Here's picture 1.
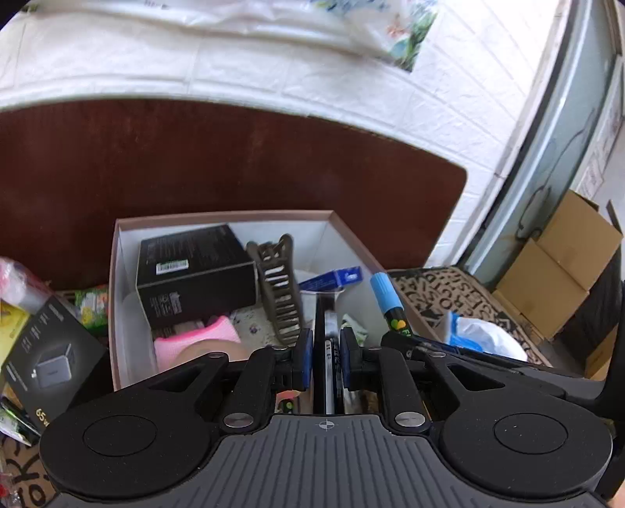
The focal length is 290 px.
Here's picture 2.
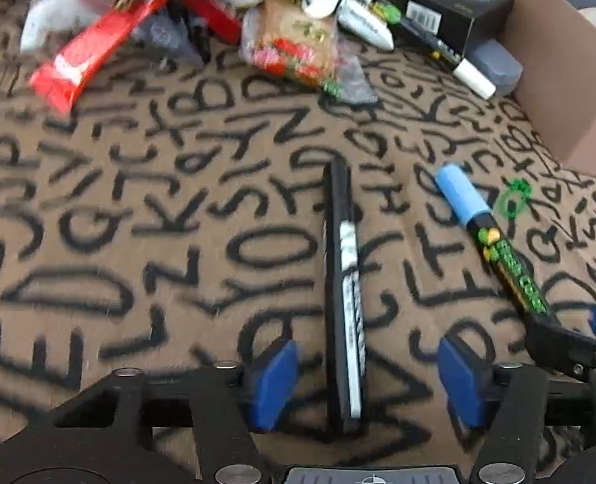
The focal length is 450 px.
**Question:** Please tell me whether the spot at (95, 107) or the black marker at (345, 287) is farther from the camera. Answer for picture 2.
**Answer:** The spot at (95, 107).

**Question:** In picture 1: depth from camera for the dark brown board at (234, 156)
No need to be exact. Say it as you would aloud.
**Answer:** Twenty-eight centimetres.

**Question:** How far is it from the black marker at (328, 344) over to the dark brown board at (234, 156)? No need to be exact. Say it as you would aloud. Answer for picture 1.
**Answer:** Twenty-three centimetres.

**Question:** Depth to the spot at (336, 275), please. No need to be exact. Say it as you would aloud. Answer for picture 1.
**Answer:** Thirty centimetres.

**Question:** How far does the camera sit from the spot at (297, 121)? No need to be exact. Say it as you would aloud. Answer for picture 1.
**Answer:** Twenty-nine centimetres.

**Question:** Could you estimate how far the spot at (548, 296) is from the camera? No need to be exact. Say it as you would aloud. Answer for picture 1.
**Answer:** Ninety-five centimetres.

